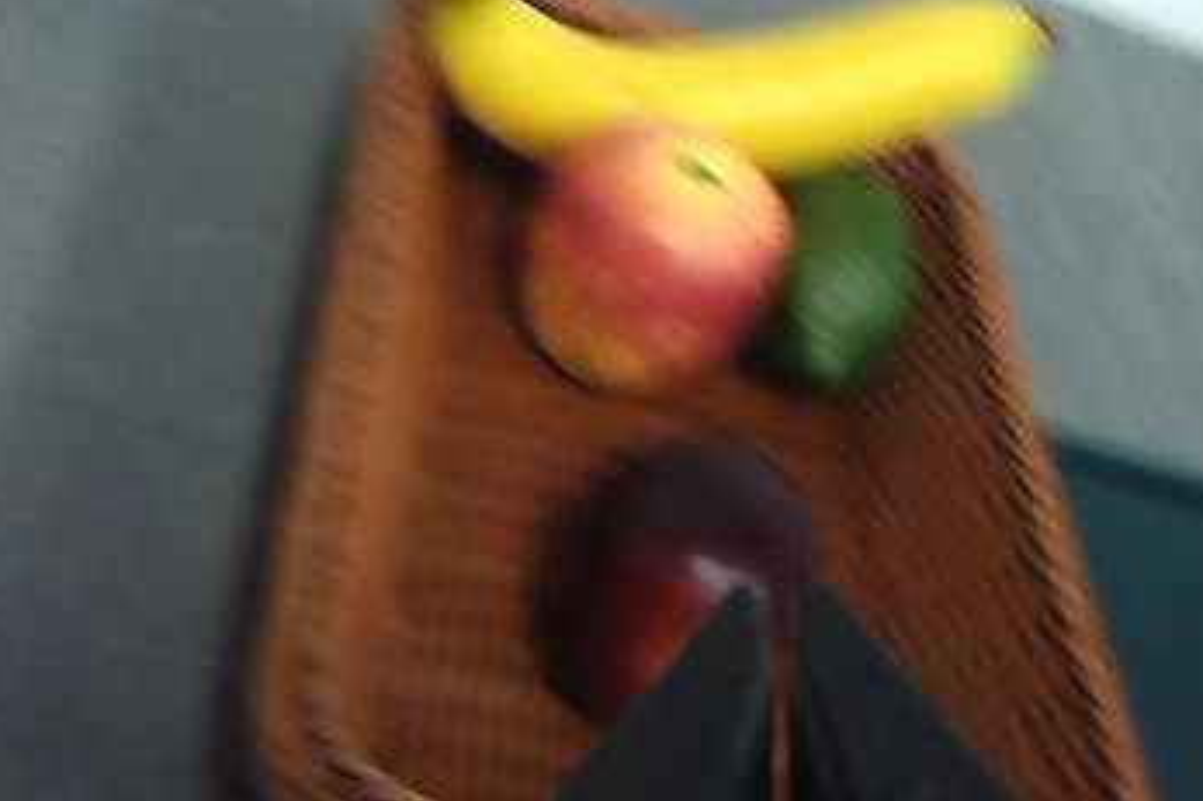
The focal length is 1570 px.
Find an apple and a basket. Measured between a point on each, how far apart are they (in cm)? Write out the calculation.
Apple: at (660, 234), depth ≈ 40.2 cm
Basket: at (414, 736), depth ≈ 34.1 cm
Gap in the image plane ≈ 11.9 cm
Depth gap = 40.2 - 34.1 = 6.1 cm
Total distance = √(gap in the image plane² + depth gap²) = √(11.9² + 6.1²) = 13.4 cm
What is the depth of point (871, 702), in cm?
10.0
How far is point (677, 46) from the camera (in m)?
0.47
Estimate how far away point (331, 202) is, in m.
0.46
